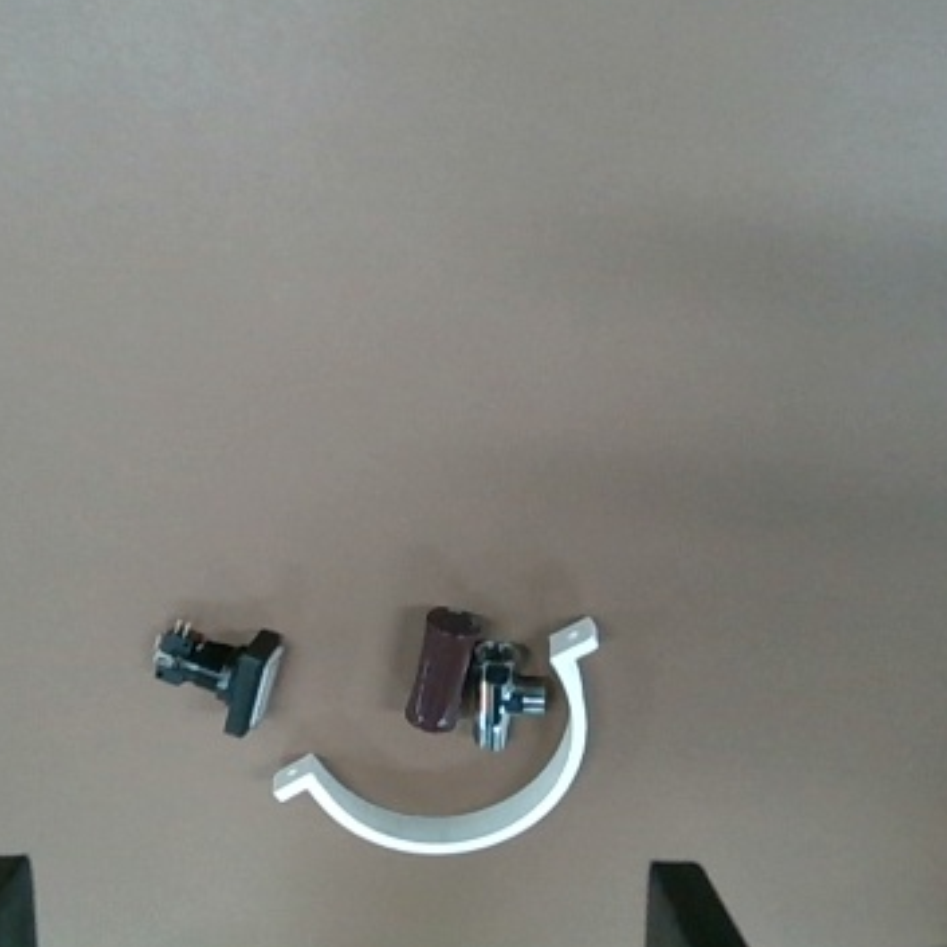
<question>With only leftward moves allowed in the camera's view, which of the white curved clip near (443, 835) or the small black clip near (224, 672) should be moved to close the gap between them?</question>
<answer>The white curved clip.</answer>
<question>The small black clip near (224, 672) sits toward which compass direction, east or west, if this photo was taken with the camera level and looking south?</question>
<answer>East.</answer>
